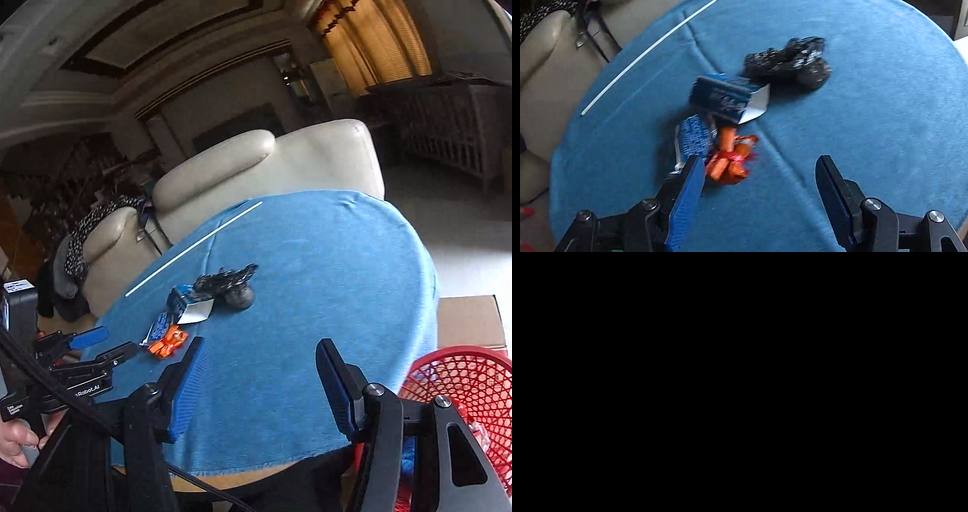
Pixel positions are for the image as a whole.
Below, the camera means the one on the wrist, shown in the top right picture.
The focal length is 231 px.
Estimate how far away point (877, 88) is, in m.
0.290
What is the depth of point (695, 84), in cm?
31.1
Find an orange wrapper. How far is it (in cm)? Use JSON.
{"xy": [731, 160], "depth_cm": 24.9}
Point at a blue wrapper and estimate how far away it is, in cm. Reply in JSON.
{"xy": [693, 134], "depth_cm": 28.5}
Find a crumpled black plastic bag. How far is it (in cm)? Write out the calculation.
Pixel: (791, 63)
Edges: (742, 69), (827, 62)
Span in the image = √((827 − 742)² + (69 − 62)²) = 85 px
Actual span ≈ 11.2 cm
Distance = focal length × actual span ÷ span in the image = 231 × 11.2 ÷ 85 = 30.4 cm
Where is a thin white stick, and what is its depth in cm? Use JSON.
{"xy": [650, 48], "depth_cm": 54.8}
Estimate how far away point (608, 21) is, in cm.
62.3
